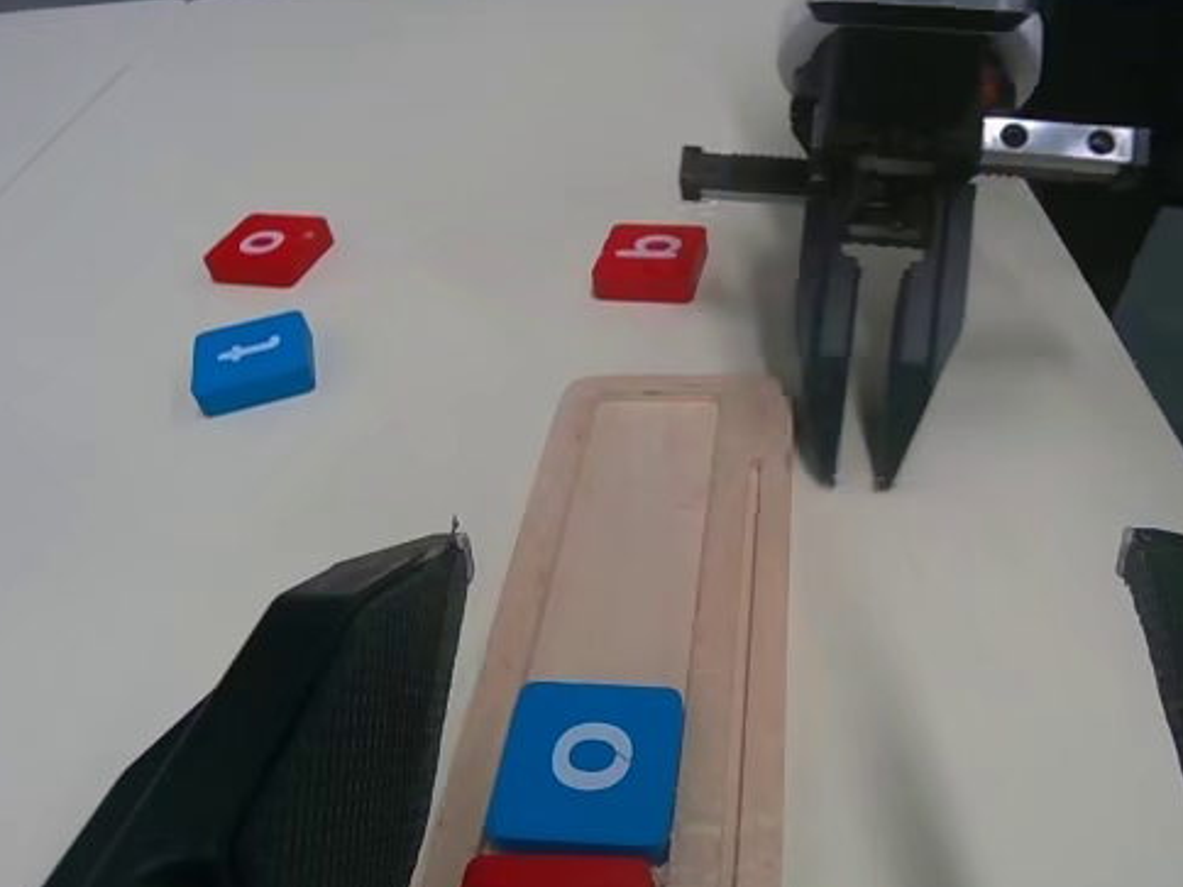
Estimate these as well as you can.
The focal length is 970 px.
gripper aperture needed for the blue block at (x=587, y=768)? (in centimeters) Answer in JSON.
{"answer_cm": 2.9}
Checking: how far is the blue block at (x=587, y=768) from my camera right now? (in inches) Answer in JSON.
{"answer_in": 6.2}
